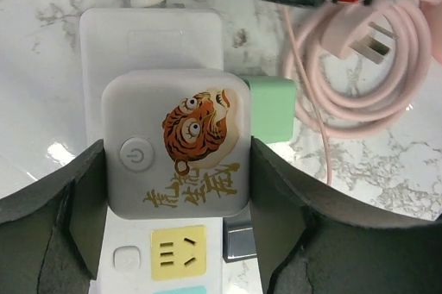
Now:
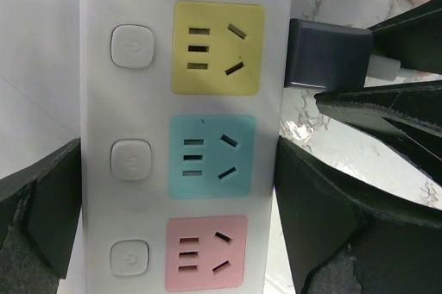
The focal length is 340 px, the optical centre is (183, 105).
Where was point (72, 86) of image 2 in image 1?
hidden
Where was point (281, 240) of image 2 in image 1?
[227, 289]
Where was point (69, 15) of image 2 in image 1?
[81, 143]
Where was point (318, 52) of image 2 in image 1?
hidden
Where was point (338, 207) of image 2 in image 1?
on the gripper
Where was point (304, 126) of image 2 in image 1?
hidden
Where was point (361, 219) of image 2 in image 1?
on the gripper
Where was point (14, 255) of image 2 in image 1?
on the gripper
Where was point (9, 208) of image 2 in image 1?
on the gripper
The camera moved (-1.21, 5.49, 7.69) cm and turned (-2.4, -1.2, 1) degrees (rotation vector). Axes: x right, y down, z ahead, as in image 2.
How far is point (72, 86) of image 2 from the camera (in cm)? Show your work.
Same point in image 1: hidden, so can't triangulate
Depth by eye ≈ 14.8 cm
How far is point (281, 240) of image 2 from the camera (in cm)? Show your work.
Same point in image 1: (227, 289)
Lens distortion: small
Without the rotation = (227, 289) rotated by (2.4, 1.2, -1) degrees = (236, 271)
Parallax in x = 236 − 281 = -45 px
Pixels from centre = 236 − 183 = 53 px
Depth = (focal length × move right − pixels from centre × move ahead) / parallax = (340 × (-1.21) − 53 × 7.69) / (-45) = (-411.4 − 407.57) / (-45) = -818.97 / (-45) = 18.2 cm
